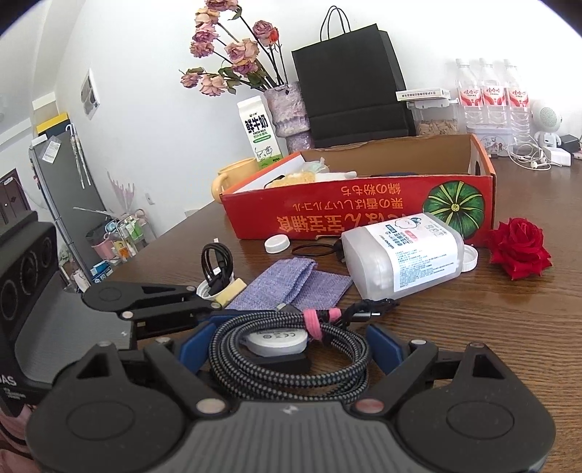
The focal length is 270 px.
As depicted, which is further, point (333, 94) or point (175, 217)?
point (175, 217)

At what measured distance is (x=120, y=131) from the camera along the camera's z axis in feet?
4.52

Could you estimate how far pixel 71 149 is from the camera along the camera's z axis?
1.88 m

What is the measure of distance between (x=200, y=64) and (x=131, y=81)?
24.76 inches

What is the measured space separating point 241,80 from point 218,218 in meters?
0.45

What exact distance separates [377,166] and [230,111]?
706mm

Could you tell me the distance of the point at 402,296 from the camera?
18.9cm

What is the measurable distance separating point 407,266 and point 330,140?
0.57m

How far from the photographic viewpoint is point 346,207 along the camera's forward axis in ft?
0.87

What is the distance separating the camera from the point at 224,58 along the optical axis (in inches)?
28.20

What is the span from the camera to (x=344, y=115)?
58.7cm

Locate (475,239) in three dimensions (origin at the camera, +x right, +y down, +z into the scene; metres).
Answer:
(0.170, -0.021, 0.208)

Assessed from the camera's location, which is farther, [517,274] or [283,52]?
[283,52]

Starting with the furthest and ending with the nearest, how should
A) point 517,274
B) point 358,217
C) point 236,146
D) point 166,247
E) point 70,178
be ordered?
point 70,178
point 236,146
point 166,247
point 358,217
point 517,274

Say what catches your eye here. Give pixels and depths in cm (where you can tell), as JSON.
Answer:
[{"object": "charger puck", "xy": [275, 342], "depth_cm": 14.5}, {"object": "table", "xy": [490, 327], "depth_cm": 14.2}, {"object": "red box", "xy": [363, 215], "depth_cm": 26.1}, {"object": "coiled cable", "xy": [291, 364]}]

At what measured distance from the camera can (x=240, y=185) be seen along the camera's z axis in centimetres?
38.2

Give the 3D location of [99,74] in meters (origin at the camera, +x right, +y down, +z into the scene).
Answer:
(-1.347, -1.321, 1.167)

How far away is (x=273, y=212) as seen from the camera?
32.0 centimetres
